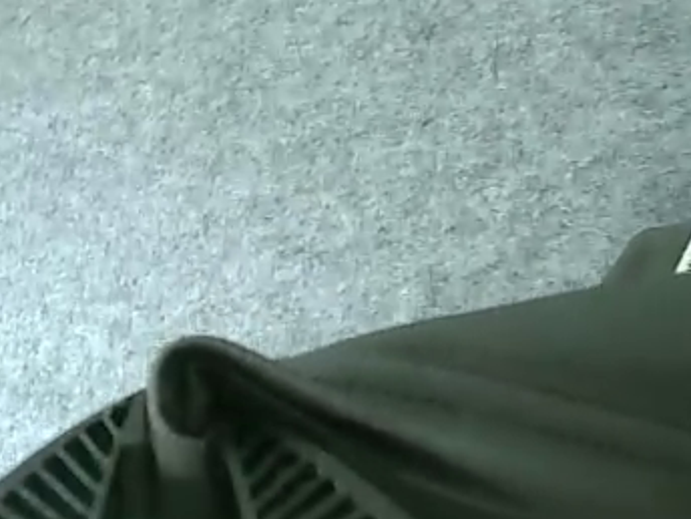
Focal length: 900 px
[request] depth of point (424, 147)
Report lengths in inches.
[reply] 12.5 in
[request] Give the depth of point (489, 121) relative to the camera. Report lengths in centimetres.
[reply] 31.1 cm
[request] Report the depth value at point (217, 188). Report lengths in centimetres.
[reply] 35.8 cm
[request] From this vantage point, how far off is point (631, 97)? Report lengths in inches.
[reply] 11.4 in
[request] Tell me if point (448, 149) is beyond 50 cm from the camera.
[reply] no
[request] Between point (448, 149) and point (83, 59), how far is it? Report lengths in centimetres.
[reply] 20.4 cm
